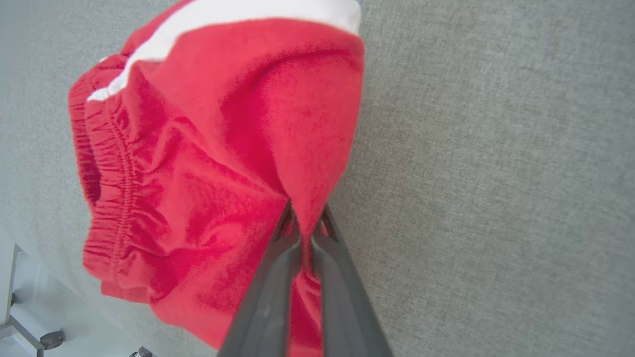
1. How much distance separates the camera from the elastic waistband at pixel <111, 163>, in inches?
The elastic waistband at pixel <111, 163> sits about 4.2 in away.
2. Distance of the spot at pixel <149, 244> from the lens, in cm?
About 11.4 cm.
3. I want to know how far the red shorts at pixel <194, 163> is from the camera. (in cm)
The depth is 10.4 cm.
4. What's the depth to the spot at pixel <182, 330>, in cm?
Depth: 17.1 cm.
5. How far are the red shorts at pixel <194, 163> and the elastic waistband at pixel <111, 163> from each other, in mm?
39 mm or so.
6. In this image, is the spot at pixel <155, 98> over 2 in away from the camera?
Yes
